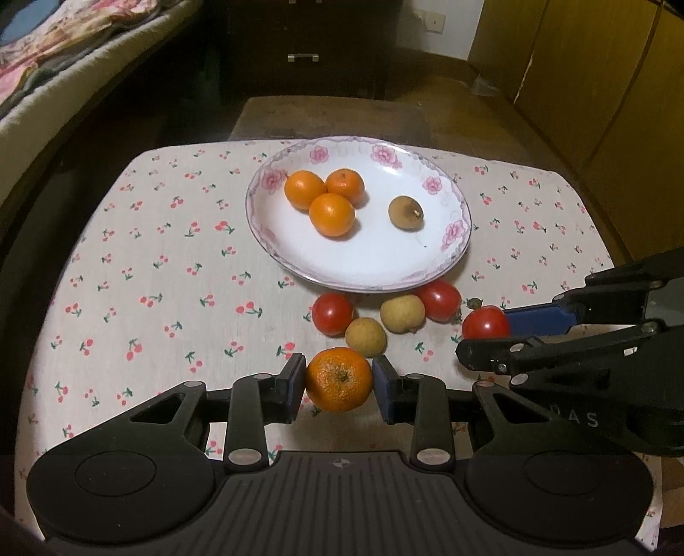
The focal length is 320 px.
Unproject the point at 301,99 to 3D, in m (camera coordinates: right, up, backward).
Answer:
(-0.061, 0.292, -0.429)

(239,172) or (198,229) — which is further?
(239,172)

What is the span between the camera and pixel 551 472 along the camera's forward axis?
0.047 metres

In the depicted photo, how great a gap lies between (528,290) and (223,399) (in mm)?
265

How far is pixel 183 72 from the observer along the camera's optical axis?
554 millimetres

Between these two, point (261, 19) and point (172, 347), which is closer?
point (172, 347)

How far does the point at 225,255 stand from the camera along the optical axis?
0.817ft

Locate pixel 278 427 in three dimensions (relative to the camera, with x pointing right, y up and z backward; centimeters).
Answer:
(-3.9, -8.6, -18.5)

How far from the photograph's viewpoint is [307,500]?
48 millimetres

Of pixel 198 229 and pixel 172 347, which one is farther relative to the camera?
pixel 198 229

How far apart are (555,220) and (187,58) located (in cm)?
82.6

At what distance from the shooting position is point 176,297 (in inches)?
8.78

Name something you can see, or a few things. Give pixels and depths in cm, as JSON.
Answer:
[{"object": "wooden bench", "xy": [329, 117], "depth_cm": 40.2}, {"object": "brown longan", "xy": [405, 211], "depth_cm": 25.4}, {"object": "floral white plate", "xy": [431, 265], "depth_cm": 23.1}, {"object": "cherry-print cloth", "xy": [149, 274], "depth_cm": 23.1}, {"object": "mandarin", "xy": [339, 379], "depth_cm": 14.2}]

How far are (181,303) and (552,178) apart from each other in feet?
1.501

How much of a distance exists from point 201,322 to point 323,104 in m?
0.373

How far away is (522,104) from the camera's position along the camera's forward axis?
838mm

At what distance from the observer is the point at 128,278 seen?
0.226 meters

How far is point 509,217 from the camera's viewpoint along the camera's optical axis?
0.995 feet
